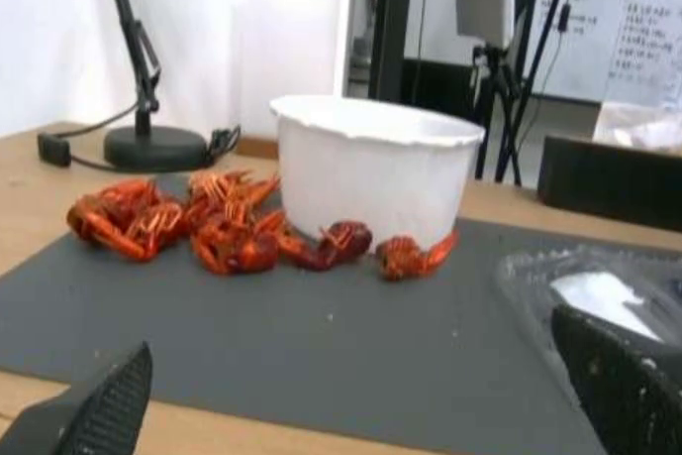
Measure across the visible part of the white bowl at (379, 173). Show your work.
Physical size: about 17.7 cm
Endpoints: (280, 160), (463, 184)
Size in pixels = sqrt((463 - 280)^2 + (184 - 160)^2) = 185 px
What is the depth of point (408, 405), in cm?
27.5
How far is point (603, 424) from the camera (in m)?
0.100
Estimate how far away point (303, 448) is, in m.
0.242
